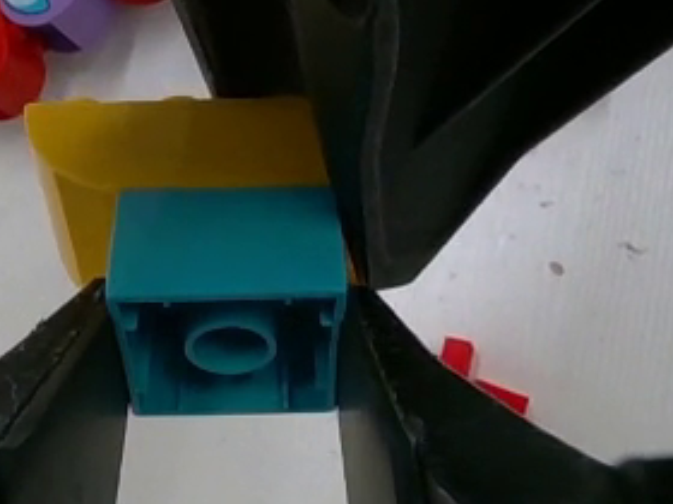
spatial distance the surface at (15,207) to the surface at (215,447) (cm)	14
depth excess of the surface at (215,447) over the surface at (265,349) (cm)	23
further back: the surface at (15,207) or the surface at (234,190)	surface at (15,207)
